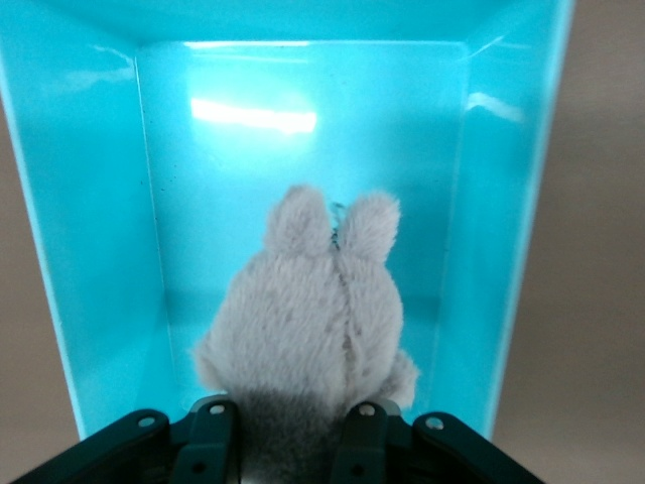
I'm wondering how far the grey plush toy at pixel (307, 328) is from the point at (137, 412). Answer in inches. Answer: The Euclidean distance from the point at (137, 412) to the grey plush toy at pixel (307, 328) measures 2.2 inches.
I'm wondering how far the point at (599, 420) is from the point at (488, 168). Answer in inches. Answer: The Euclidean distance from the point at (488, 168) to the point at (599, 420) measures 9.8 inches.
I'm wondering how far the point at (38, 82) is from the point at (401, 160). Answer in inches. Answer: The Euclidean distance from the point at (401, 160) to the point at (38, 82) measures 8.2 inches.
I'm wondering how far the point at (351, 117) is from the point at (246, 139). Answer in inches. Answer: The Euclidean distance from the point at (246, 139) to the point at (351, 117) measures 2.9 inches.
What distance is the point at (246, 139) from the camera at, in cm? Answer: In camera coordinates, the point at (246, 139) has a depth of 26.9 centimetres.
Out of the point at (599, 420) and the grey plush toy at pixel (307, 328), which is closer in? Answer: Of the point at (599, 420) and the grey plush toy at pixel (307, 328), the shallower in depth is the grey plush toy at pixel (307, 328).
